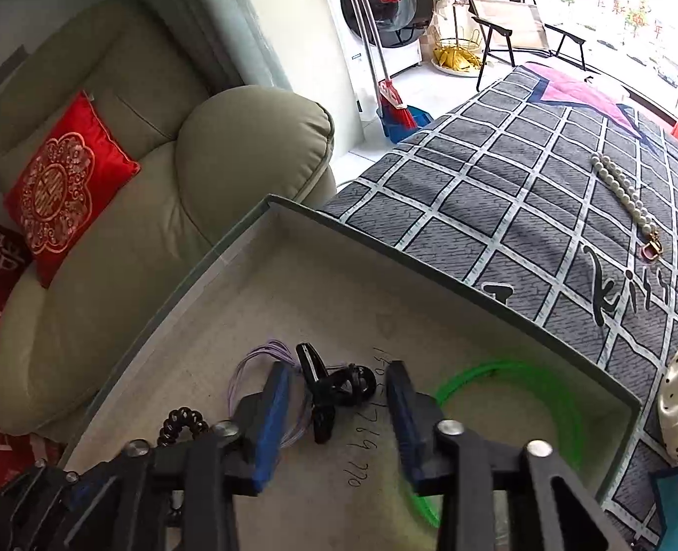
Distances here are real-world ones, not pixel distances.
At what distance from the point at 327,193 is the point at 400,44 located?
1.38 meters

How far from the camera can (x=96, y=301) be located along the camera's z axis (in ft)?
1.22

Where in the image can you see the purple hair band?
(257, 367)

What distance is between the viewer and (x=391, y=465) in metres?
0.11

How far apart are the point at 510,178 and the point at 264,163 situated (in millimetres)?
294

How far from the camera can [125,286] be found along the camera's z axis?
0.37 meters

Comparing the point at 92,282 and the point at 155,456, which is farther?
the point at 92,282

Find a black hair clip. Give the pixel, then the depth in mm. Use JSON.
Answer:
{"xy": [337, 390], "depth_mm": 115}

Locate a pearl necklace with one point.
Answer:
[625,198]

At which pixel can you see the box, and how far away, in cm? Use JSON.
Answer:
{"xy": [444, 319], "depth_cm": 12.3}

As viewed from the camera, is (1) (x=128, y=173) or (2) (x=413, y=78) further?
(2) (x=413, y=78)

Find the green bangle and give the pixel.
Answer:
[508, 377]

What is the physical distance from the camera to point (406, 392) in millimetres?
92

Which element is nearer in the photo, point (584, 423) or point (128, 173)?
point (584, 423)

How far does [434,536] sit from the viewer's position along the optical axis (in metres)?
0.09

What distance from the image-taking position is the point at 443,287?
11.6cm

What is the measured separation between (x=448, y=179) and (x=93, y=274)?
0.53 m

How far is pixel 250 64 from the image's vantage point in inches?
23.41

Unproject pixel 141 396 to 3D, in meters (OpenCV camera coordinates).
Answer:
(-0.116, 0.069, 0.143)

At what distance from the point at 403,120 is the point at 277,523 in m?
1.16

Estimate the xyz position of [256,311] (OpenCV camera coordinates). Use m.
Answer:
(-0.044, 0.019, 0.160)

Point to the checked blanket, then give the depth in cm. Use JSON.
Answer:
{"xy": [508, 173], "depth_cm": 18.0}

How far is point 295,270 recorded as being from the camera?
16.6 cm
